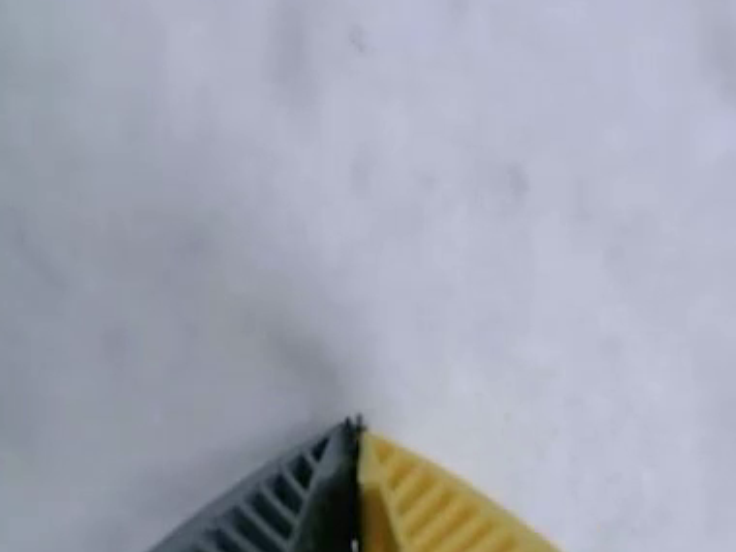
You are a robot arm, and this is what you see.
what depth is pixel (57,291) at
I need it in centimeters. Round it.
It's 13 centimeters away.
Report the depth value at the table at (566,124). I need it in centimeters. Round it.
It's 11 centimeters away.
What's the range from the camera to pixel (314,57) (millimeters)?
I'd estimate 115 millimeters.
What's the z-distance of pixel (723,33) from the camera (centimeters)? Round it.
Depth: 11 centimeters.
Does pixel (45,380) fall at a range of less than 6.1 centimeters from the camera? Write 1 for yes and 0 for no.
0
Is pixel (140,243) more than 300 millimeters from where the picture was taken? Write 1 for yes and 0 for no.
0
